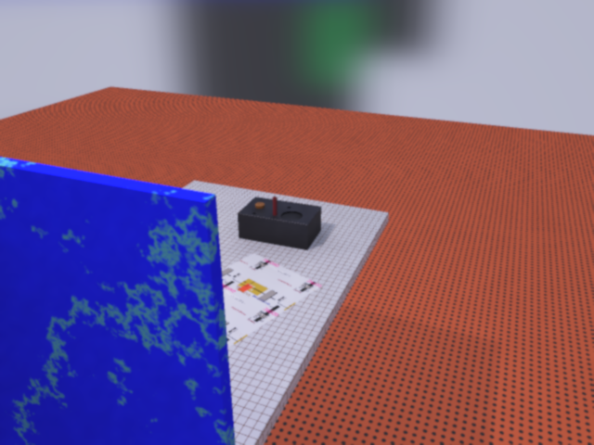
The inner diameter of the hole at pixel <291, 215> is 5 cm.
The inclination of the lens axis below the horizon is 27°.
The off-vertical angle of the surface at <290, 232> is 0°.
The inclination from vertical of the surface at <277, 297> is 90°.
